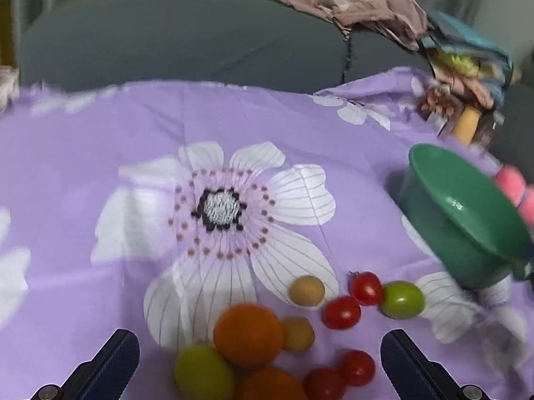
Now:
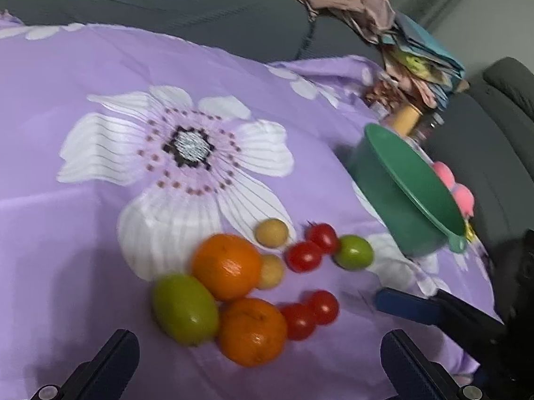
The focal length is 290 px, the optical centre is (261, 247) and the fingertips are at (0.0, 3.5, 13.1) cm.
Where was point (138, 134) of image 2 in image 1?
[166, 204]
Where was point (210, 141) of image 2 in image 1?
[241, 199]
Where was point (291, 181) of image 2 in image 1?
[332, 228]
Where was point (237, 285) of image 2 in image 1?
[255, 356]
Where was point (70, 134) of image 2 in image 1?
[102, 211]
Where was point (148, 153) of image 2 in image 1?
[176, 222]
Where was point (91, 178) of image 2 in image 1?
[118, 258]
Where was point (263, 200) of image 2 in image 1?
[301, 253]
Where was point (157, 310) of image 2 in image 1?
[177, 382]
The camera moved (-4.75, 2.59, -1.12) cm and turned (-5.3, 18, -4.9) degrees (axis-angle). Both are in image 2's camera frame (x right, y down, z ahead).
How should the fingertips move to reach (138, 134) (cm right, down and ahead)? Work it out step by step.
Same point in image 1: (166, 204)
Lens distortion: too large to triangulate
Estimated depth ≈ 21.6 cm
Right of the camera ≈ -10.5 cm
Down from the camera ≈ -9.6 cm
From the fingertips = (right, down, depth) - fingertips = (-10.5, -9.6, 21.6) - (0.0, 3.5, 13.1) = (-10.5, -13.1, 8.5) cm
Would closing now pinch that exact spot? no
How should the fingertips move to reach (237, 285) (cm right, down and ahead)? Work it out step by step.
Same point in image 1: (255, 356)
Lens distortion: small
With the camera's turn undone = (255, 356) rotated by (5.3, -18, 4.9) degrees = (153, 327)
Disparity in x = 153 - 237 = -84 px
Pixels from centre = 153 - 261 = -108 px
Depth = (focal length * move right - pixels from centre * move ahead) / disparity = (290 * (-4.75) - (-108) * (-1.12)) / (-84) = (-1377.5 - 120.96) / (-84) = -1498.46 / (-84) = 17.8 cm
Right of the camera = (x - centre x) * depth / focal length = (237 - 261) * 17.8 / 290 = -1.5 cm
Down from the camera = (y - centre y) * depth / focal length = (285 - 247) * 17.8 / 290 = 2.3 cm
From the fingertips = (right, down, depth) - fingertips = (-1.5, 2.3, 17.8) - (0.0, 3.5, 13.1) = (-1.5, -1.2, 4.7) cm
Would closing now pinch that exact spot? no
